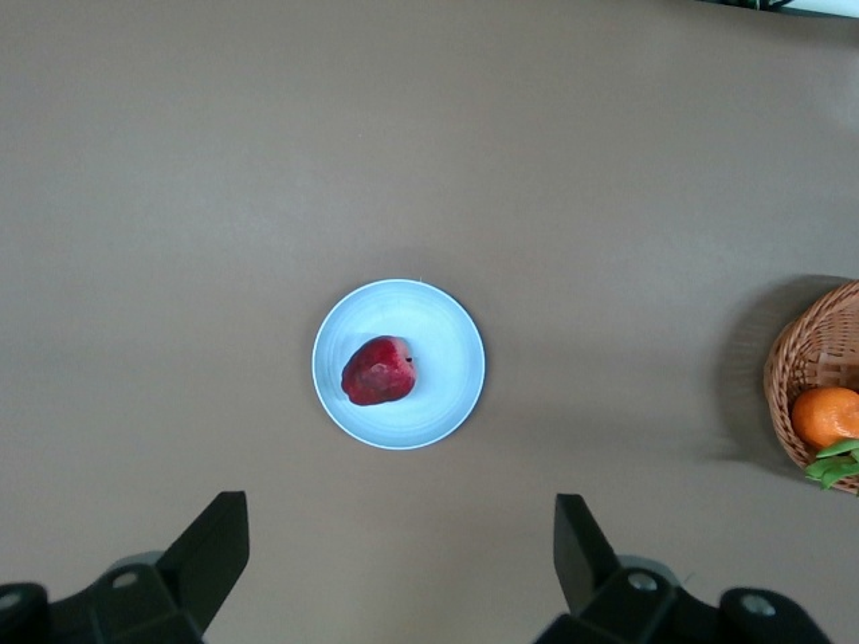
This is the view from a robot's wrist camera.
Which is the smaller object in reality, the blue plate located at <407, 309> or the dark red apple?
the dark red apple
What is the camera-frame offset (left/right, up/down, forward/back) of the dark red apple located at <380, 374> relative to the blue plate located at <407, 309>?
2.6 centimetres to the left, 7.2 centimetres down and 5.2 centimetres back
